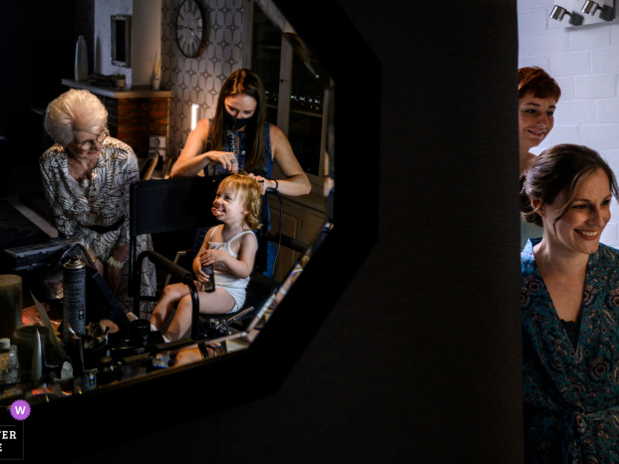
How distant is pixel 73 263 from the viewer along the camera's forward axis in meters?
0.79

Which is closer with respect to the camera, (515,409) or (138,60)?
(515,409)

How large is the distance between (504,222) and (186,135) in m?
0.57

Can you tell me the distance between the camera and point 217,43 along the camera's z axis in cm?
94

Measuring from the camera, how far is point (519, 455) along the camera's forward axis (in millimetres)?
889

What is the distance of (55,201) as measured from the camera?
122 centimetres

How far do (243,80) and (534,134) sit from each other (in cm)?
103

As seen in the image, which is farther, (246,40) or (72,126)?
(72,126)

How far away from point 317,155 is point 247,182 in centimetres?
12

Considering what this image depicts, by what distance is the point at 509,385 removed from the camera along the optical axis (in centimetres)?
87

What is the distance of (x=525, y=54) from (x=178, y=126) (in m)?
1.48

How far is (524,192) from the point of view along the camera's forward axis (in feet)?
3.89

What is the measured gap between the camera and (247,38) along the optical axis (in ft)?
2.82

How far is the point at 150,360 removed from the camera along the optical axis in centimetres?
61

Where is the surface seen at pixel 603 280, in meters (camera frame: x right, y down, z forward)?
(0.56, 0.09, 1.12)

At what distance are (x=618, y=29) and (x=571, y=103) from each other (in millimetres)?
271

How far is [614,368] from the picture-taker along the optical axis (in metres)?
1.06

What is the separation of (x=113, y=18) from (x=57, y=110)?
2.14 metres

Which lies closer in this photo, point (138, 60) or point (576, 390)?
point (576, 390)

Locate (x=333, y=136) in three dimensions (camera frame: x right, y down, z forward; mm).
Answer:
(28, -111, 680)

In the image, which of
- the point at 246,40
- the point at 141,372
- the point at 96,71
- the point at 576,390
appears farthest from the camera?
the point at 96,71

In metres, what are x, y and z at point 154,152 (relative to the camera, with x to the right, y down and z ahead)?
(-0.32, -0.16, 1.19)

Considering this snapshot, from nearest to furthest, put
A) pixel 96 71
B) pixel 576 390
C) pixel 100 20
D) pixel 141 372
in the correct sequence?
pixel 141 372 < pixel 576 390 < pixel 96 71 < pixel 100 20
